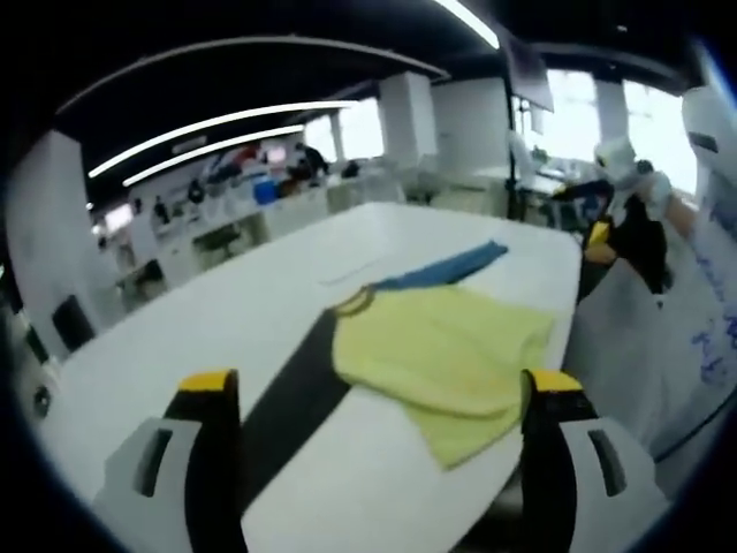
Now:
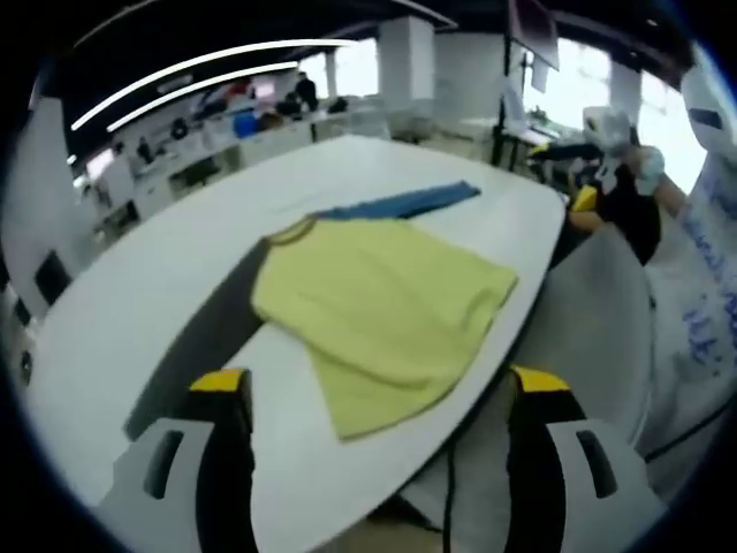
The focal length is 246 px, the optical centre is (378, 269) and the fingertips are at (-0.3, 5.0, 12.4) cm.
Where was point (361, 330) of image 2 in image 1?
[441, 381]
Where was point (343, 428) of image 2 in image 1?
[444, 459]
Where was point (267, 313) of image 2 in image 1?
[353, 378]
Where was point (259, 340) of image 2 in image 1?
[350, 400]
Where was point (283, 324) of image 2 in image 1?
[371, 385]
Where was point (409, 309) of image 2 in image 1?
[476, 359]
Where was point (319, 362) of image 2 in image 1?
[412, 412]
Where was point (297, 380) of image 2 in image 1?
[395, 429]
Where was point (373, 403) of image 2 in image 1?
[464, 435]
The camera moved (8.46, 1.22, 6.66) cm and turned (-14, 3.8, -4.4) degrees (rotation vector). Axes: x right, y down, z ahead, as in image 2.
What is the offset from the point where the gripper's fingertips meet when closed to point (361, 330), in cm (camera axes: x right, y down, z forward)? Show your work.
Same point in image 1: (441, 381)
Lens distortion: too large to triangulate
Depth by eye ~ 30.6 cm
Right of the camera = (x - centre x) * depth / focal length = (361 - 378) * 30.6 / 246 = -2.1 cm
Down from the camera = (y - centre y) * depth / focal length = (330 - 269) * 30.6 / 246 = 7.6 cm
Offset = (right, down, depth) - fingertips = (-2.1, 7.6, 30.6) - (-0.3, 5.0, 12.4) = (-1.8, 2.6, 18.2) cm
Between the fingers? no
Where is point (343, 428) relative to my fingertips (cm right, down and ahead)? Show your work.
Same point in image 1: (444, 459)
Lens distortion: too large to triangulate
Depth by eye ~ 21.2 cm
Right of the camera ~ -3.5 cm
Down from the camera ~ 16.3 cm
Offset = (right, down, depth) - fingertips = (-3.5, 16.3, 21.2) - (-0.3, 5.0, 12.4) = (-3.2, 11.3, 8.8) cm
Between the fingers? no
